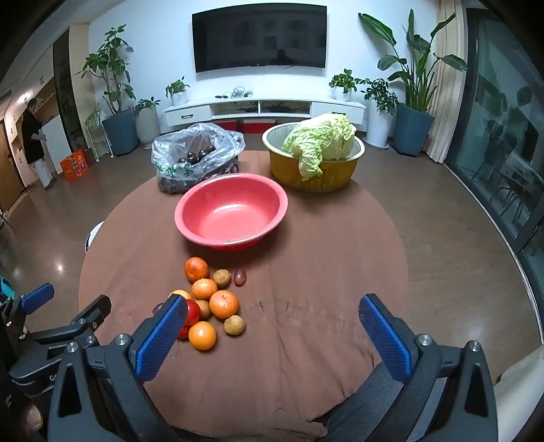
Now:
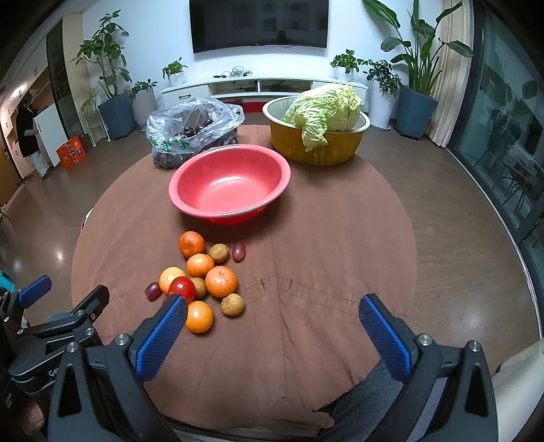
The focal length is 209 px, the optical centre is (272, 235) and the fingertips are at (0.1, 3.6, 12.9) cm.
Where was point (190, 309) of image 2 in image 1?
[195, 328]
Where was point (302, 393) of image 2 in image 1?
[297, 405]
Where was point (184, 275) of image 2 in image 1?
[190, 298]
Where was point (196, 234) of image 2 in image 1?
[200, 259]
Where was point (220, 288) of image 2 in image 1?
[223, 310]
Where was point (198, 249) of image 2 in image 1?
[202, 274]
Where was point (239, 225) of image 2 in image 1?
[240, 251]
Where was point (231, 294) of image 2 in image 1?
[233, 315]
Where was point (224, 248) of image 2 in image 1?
[227, 273]
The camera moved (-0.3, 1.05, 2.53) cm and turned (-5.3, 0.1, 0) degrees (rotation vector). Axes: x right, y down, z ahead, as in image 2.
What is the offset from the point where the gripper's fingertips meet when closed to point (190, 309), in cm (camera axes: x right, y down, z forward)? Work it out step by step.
Match in image 1: (195, 328)
Lens distortion: too large to triangulate
Depth by eye ≈ 20.4 cm
Right of the camera ≈ -8.9 cm
Down from the camera ≈ 8.0 cm
From the fingertips = (right, down, depth) - fingertips = (-8.9, 8.0, 20.4) - (0.1, 3.6, 12.9) = (-9.0, 4.4, 7.5) cm
Between the fingers? no
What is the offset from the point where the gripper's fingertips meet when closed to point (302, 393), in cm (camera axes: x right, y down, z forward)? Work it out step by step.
Match in image 1: (297, 405)
Lens distortion: too large to triangulate
Depth by eye ≈ 17.2 cm
Right of the camera ≈ 3.1 cm
Down from the camera ≈ 16.7 cm
From the fingertips = (right, down, depth) - fingertips = (3.1, 16.7, 17.2) - (0.1, 3.6, 12.9) = (3.0, 13.1, 4.3) cm
Between the fingers? no
